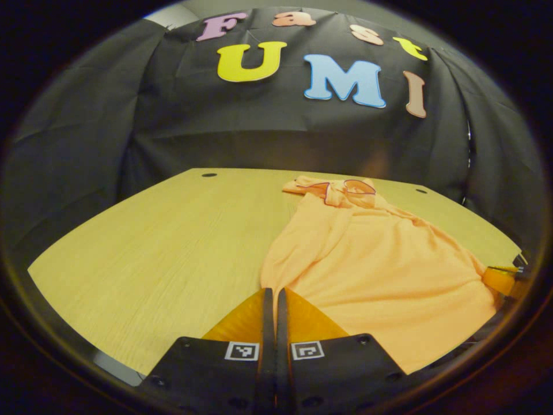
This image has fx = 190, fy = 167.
1. The spot at pixel <229, 305> and the orange shirt at <371, 265>: which is further from the camera?
orange shirt at <371, 265>
2. Guess how far the wooden table at <164, 248> is from the lens. (in centimetres) Just the number.
22.6
3. The spot at pixel <308, 271> vs the spot at pixel <153, 325>, which is nearer the lens?
spot at pixel <153, 325>
4. In this photo, does the spot at pixel <218, 175> lie less than 88 cm from the point the shot was taken from?
Yep
